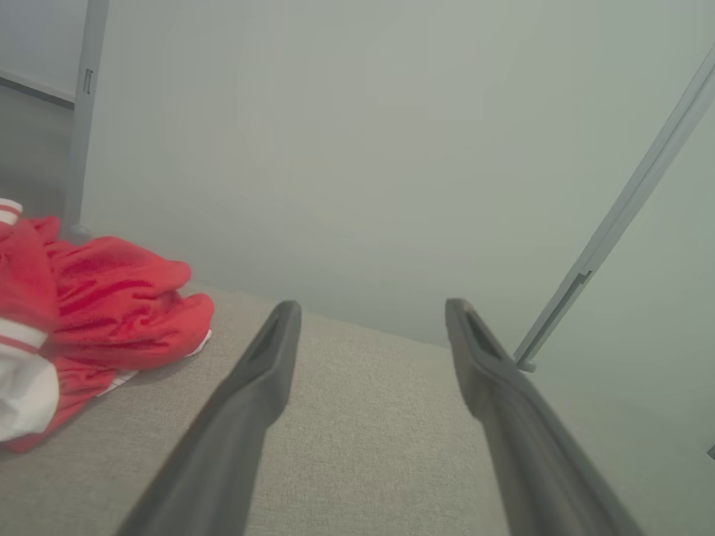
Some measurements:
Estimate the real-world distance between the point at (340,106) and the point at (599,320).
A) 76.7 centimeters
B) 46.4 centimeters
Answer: A
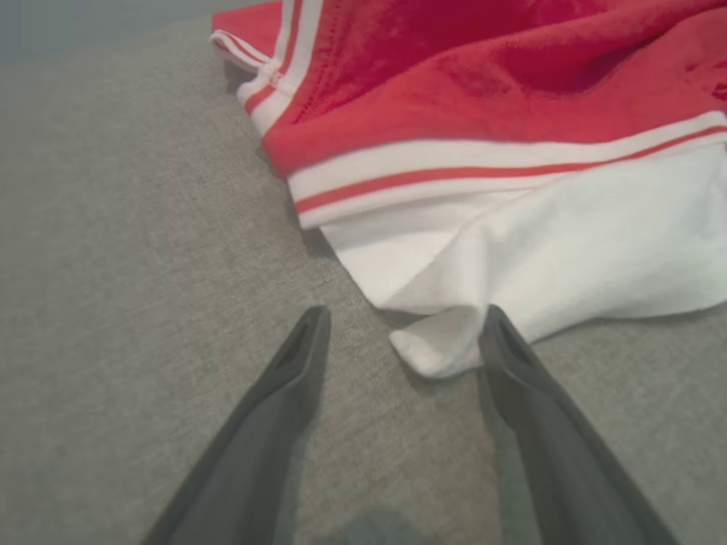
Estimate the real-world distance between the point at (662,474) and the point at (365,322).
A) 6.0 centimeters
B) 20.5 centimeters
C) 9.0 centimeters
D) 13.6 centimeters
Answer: C
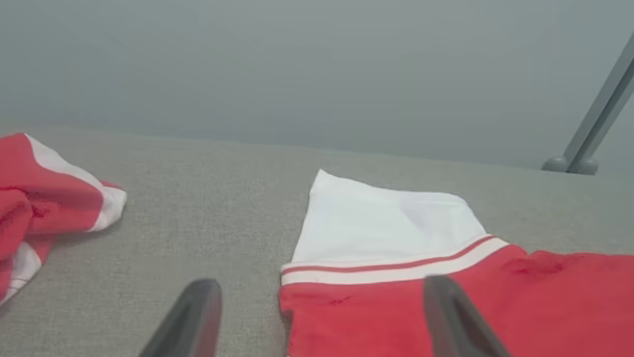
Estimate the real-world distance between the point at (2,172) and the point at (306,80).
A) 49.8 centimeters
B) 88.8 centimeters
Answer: A
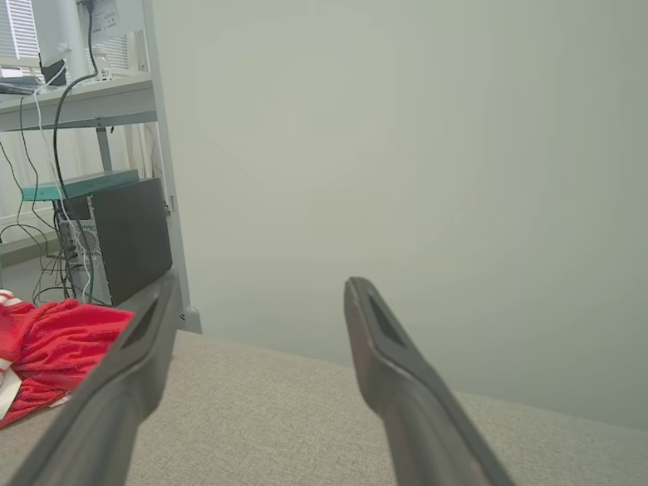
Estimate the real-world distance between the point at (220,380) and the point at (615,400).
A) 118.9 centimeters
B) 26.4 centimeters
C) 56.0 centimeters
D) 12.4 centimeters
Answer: C
